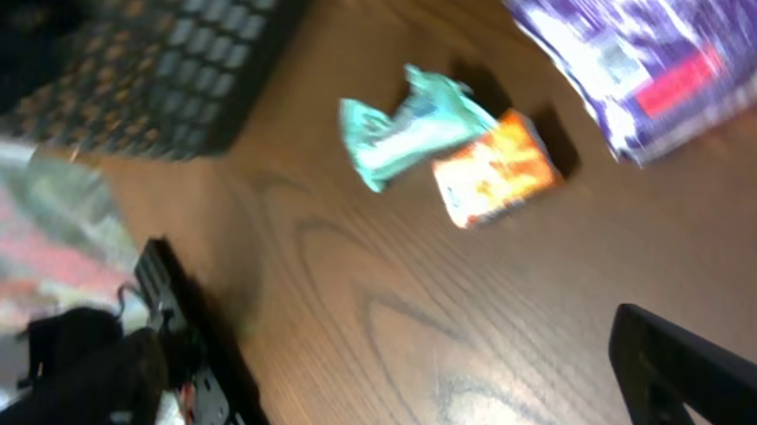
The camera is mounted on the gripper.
1. Which is farther out, the teal packet at column 441, row 120 or the purple packet at column 676, row 24?
teal packet
2. open gripper how much for the orange packet at column 499, row 170 in millimetres? Digits only.
49
3. How long is the orange packet at column 499, row 170, as best you can tell in millimetres? Digits only.
72
4. Please report the distance between the lens and the orange packet at column 499, row 170. Give it in millimetres. Digits only.
290
